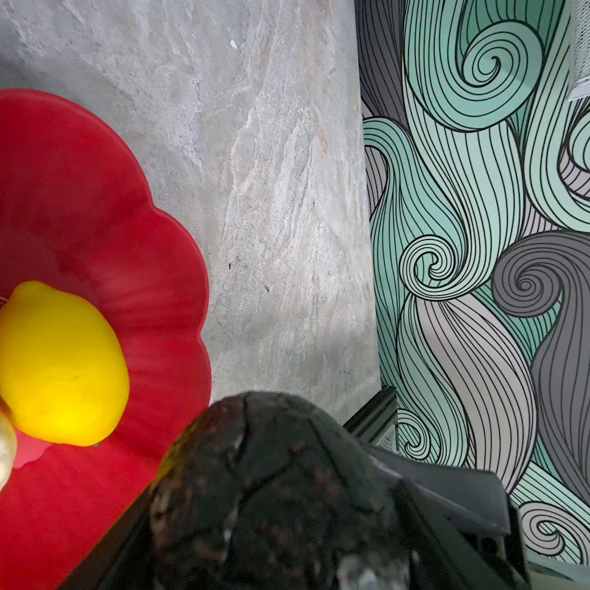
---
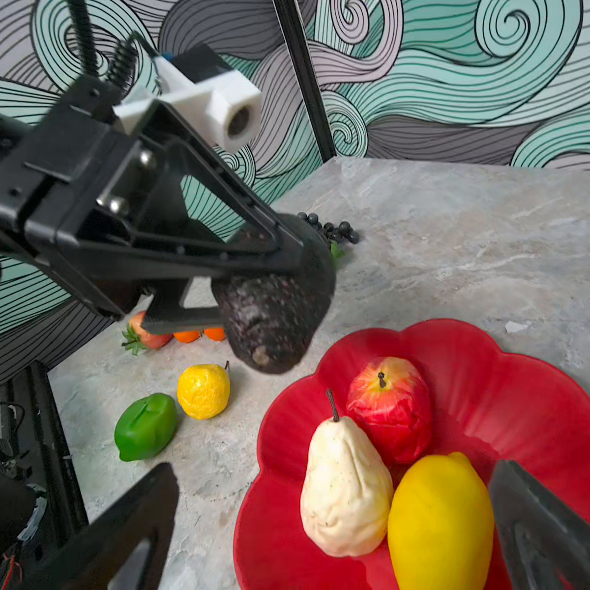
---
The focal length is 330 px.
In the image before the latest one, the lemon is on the left.
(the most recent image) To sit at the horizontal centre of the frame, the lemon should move right.
